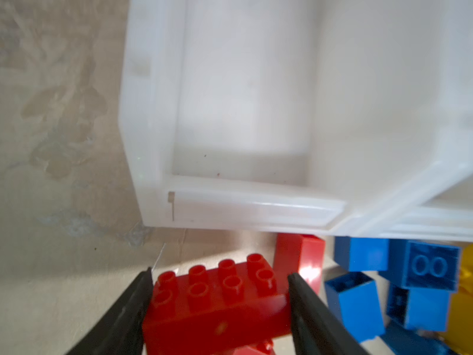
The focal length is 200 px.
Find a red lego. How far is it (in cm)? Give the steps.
Position in the image: (218, 309)
Edge pixels: (143, 321), (287, 292)
Size in pixels = √((287 − 143)² + (321 − 292)²) = 147 px
True size ≈ 5.6 cm
Distance = focal length × true size / size in pixels = 200 × 5.6 / 147 = 7.6 cm
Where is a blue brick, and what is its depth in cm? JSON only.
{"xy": [360, 254], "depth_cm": 14.5}
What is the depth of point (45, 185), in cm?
12.4
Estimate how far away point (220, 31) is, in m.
0.140
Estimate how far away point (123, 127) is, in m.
0.060
